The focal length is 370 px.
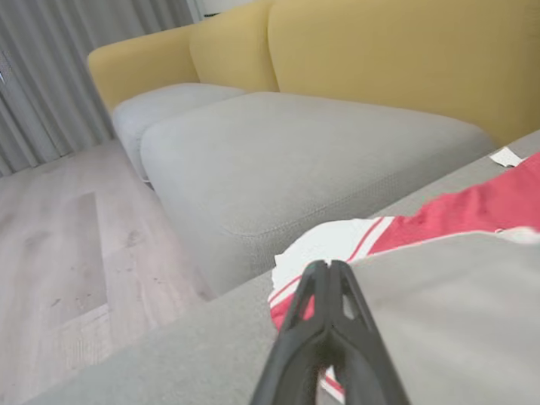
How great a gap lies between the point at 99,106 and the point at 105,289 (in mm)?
2498

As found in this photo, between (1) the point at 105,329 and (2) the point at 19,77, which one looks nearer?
(1) the point at 105,329

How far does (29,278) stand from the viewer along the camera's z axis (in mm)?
1405

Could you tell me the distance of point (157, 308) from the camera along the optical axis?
1.03 metres

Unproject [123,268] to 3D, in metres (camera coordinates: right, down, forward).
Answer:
(-0.479, 0.222, 1.274)

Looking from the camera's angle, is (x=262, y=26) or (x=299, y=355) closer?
(x=299, y=355)

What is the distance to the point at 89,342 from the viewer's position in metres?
0.98

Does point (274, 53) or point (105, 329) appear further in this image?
point (274, 53)

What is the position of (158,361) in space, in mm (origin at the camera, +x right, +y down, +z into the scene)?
(-89, 128, 299)

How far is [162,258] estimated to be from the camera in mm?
1271

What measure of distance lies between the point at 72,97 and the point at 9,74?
1.350 feet

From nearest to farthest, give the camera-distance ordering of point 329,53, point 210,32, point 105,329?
point 105,329, point 329,53, point 210,32

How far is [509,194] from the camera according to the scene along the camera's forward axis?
336 mm

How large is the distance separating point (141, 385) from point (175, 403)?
0.04 meters

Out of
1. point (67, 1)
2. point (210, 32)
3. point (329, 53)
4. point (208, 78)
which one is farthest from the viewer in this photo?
point (67, 1)

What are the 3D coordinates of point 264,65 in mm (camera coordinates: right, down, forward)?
(-17, -573, 1629)

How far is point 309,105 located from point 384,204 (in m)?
0.54

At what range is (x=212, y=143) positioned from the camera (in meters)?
0.92

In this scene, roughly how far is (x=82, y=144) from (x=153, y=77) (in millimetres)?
1152

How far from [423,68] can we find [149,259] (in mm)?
1006

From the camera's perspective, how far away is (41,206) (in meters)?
2.16

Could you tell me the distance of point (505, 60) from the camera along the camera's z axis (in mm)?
646

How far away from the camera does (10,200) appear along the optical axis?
96.44 inches
